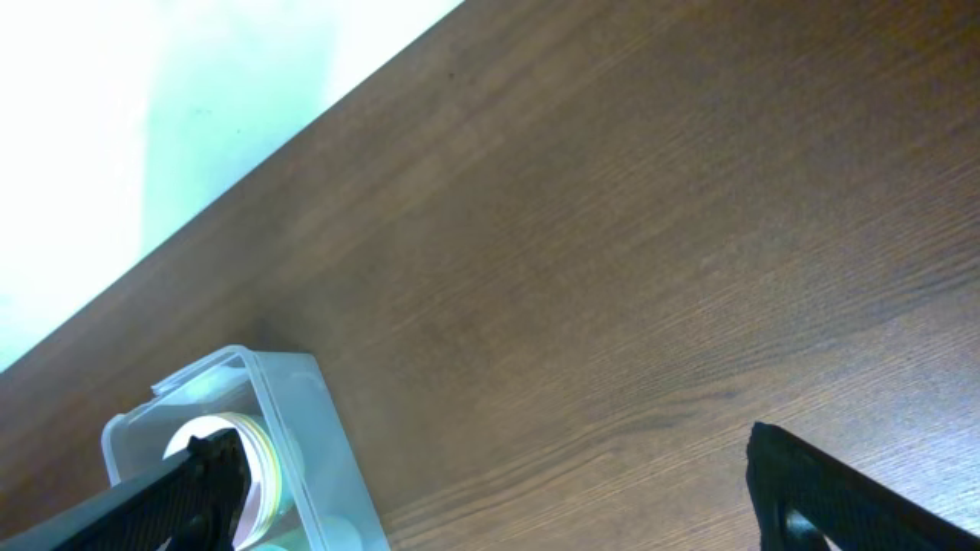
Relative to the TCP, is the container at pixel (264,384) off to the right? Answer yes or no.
no
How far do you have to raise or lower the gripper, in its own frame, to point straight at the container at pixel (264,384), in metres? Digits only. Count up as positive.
-0.175
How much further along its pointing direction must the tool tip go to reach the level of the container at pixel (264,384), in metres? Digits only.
0.251
